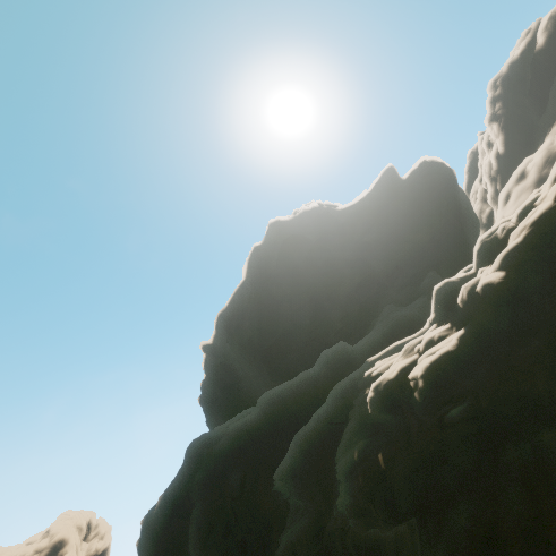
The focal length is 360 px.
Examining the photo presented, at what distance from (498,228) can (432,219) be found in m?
31.4

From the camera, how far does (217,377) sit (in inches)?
2071

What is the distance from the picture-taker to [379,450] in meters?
12.5

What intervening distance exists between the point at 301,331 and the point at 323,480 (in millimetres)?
24105

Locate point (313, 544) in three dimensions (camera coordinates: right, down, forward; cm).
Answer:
(161, 1169, 1617)

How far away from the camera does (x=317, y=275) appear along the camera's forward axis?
4110 centimetres

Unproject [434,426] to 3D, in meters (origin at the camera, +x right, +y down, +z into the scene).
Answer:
(5.20, 4.89, 11.79)

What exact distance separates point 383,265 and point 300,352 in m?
14.2

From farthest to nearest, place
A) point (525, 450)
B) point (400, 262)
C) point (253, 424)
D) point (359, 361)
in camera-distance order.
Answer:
point (400, 262) > point (359, 361) > point (253, 424) > point (525, 450)

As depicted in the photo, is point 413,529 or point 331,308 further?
point 331,308

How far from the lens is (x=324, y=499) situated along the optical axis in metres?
16.6

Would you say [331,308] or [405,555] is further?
[331,308]

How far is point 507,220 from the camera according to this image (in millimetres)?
13426

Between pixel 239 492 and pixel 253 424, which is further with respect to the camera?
pixel 253 424

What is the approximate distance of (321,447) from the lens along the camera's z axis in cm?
1693

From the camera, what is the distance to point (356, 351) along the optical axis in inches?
1071

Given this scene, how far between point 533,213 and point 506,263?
1822 mm

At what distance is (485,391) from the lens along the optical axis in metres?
11.3

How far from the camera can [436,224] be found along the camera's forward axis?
4212 centimetres

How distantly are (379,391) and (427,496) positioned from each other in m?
3.59

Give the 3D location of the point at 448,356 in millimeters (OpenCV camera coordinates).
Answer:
(5637, 2552, 11602)

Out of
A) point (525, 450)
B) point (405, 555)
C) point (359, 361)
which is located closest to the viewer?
point (525, 450)

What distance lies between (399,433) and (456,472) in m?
2.44
